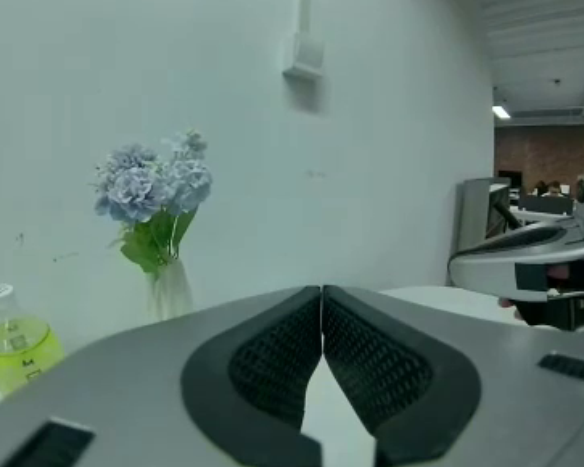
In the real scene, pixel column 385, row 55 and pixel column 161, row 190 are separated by 31.6 in, point to point.
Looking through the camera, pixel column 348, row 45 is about 21.0 in away.
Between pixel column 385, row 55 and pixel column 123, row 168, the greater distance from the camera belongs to pixel column 385, row 55.
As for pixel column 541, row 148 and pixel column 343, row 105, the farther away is pixel column 541, row 148.
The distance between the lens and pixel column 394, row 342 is 2.9 in.
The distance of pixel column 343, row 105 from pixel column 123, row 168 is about 21.6 in.
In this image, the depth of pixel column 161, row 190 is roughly 7.4 in.
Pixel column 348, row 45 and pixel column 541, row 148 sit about 219.2 in from each other.
